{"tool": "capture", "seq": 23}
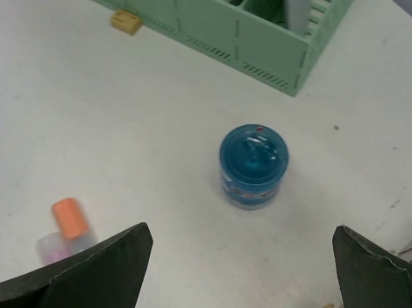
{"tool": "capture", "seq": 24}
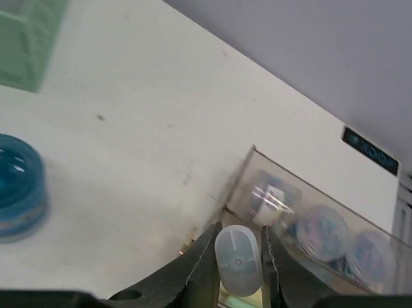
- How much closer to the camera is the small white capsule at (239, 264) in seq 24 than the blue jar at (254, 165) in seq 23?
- 204 millimetres
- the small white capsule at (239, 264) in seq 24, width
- ~13 millimetres
